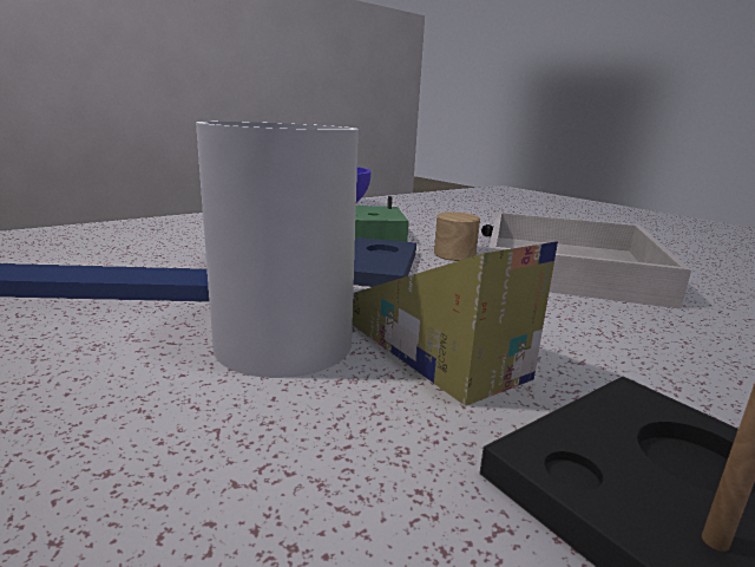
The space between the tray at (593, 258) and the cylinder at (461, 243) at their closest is 1.2 centimeters.
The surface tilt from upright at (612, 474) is 90°.
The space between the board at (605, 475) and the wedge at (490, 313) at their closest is 3.1 centimeters.
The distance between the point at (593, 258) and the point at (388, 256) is 14.9 centimeters.
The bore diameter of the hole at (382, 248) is 2.7 centimeters.
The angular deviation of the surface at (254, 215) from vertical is 0°.
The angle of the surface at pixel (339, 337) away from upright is 0°.
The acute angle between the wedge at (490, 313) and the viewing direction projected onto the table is 34°.
